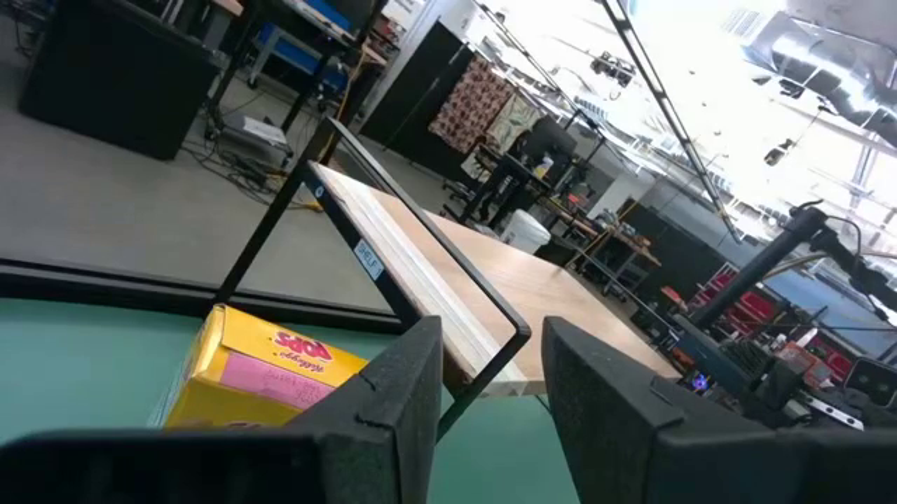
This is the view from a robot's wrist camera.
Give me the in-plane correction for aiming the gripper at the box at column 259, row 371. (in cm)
7.8 left / 3.7 down
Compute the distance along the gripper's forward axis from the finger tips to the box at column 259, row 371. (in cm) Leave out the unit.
4.0
